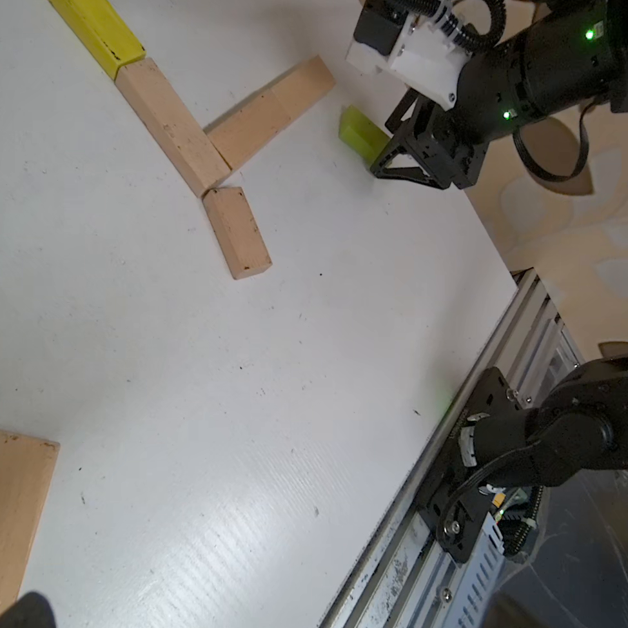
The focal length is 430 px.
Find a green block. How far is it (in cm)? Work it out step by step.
Position in the image: (363, 135)
Endpoints: (341, 117), (380, 153)
Span in pixels = √((380 - 341)² + (153 - 117)²) = 53 px
Physical span ≈ 4.9 cm
Distance = focal length · physical span / span in pixels = 430 · 4.9 / 53 = 39.8 cm
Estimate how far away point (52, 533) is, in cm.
21.3
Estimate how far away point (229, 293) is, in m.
0.303
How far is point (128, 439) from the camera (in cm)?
24.3
